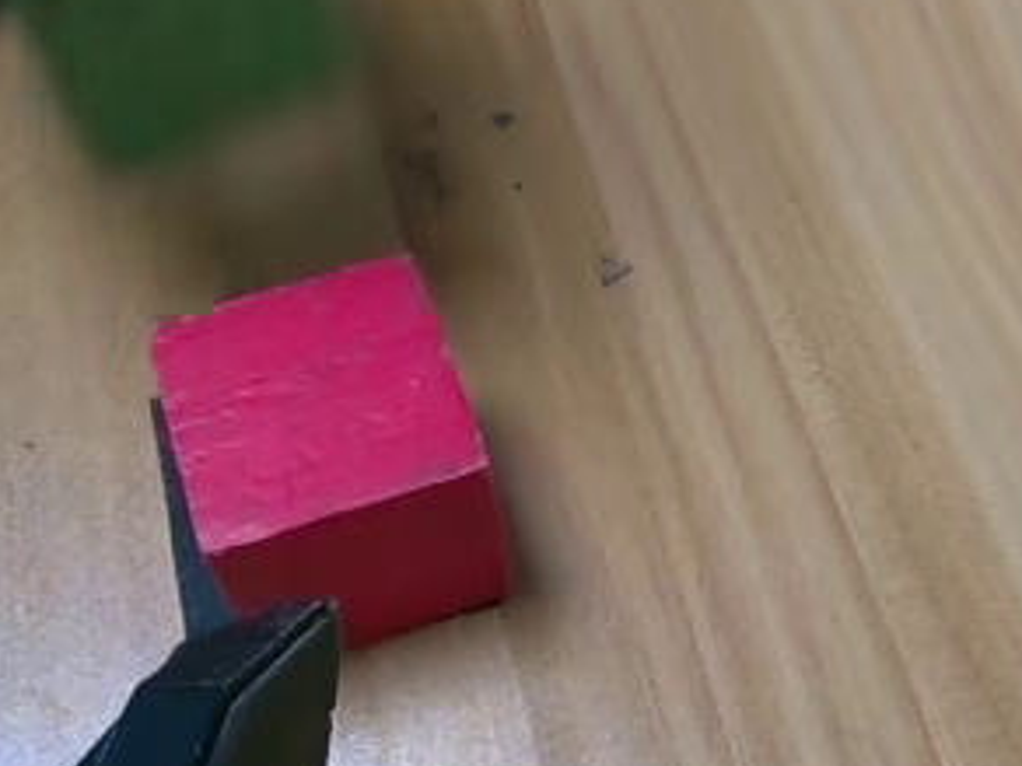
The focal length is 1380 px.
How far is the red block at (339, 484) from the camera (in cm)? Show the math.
Real size ≈ 5.3 cm
Opposite edges: (283, 287), (383, 636)
Size in the image = sqrt((383 - 283)^2 + (636 - 287)^2) = 363 px
Depth = focal length * real size / size in the image = 1380 * 5.3 / 363 = 20.1 cm
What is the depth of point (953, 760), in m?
0.203
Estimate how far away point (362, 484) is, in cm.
18.0
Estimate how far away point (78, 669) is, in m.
0.210
